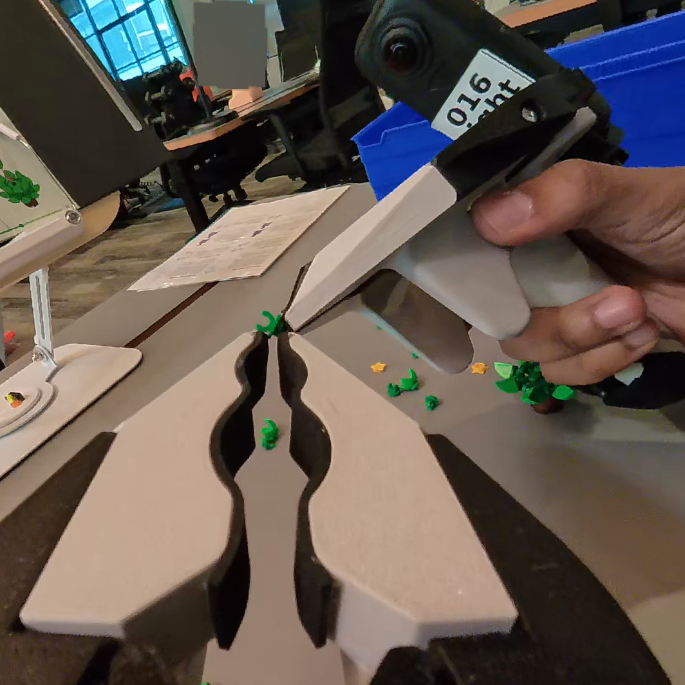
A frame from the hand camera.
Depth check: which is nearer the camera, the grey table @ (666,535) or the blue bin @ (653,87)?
grey table

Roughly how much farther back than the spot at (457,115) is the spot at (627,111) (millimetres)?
181

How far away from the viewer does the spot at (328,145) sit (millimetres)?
2330

